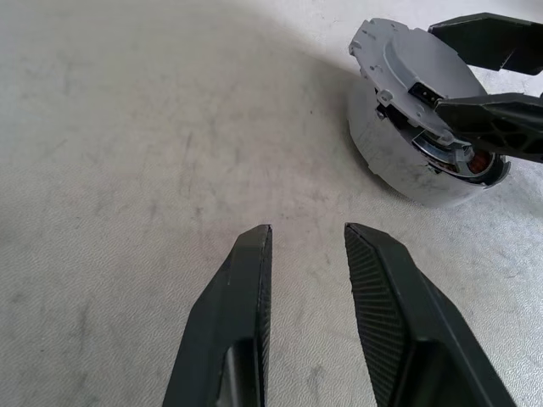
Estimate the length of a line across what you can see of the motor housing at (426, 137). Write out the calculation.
Real span ≈ 10.1 cm
Endpoints: (388, 20), (448, 206)
Span in the image = √((448 - 388)² + (206 - 20)²) = 195 px
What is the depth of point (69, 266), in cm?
10.5
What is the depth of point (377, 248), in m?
0.078
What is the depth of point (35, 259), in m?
0.103
